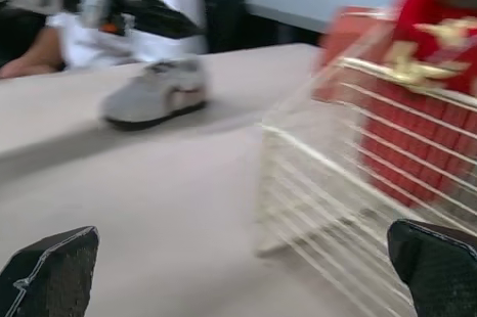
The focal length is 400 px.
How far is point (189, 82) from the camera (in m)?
0.483
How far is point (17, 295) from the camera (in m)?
0.064
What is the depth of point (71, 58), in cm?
96.5
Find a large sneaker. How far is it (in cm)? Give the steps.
Position in the image: (168, 90)
Edges: (103, 113), (205, 76)
Apparent size = √((205 - 103)² + (113 - 76)²) = 109 px
Real size ≈ 13.1 cm
Depth = focal length · real size / apparent size = 400 · 13.1 / 109 = 48.1 cm
